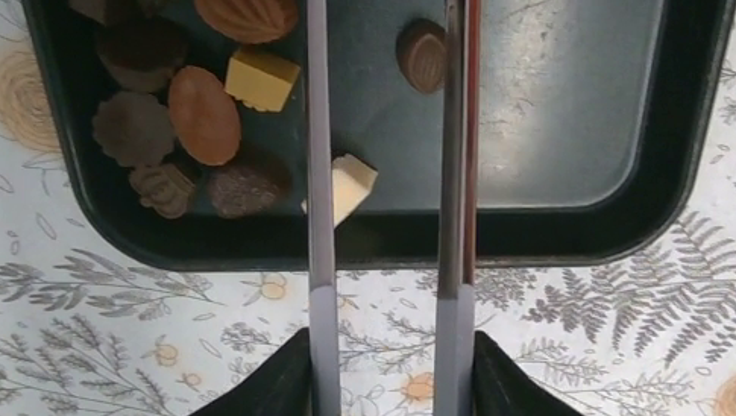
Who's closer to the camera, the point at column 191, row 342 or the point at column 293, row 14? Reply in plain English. Between the point at column 191, row 342 and the point at column 293, row 14, the one that comes first in depth is the point at column 293, row 14.
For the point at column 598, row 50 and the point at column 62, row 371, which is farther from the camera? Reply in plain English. Checking the point at column 598, row 50 against the point at column 62, row 371, the farther from the camera turns out to be the point at column 62, row 371.
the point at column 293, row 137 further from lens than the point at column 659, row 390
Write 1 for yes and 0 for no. 0
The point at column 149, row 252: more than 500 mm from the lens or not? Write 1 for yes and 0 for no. 0
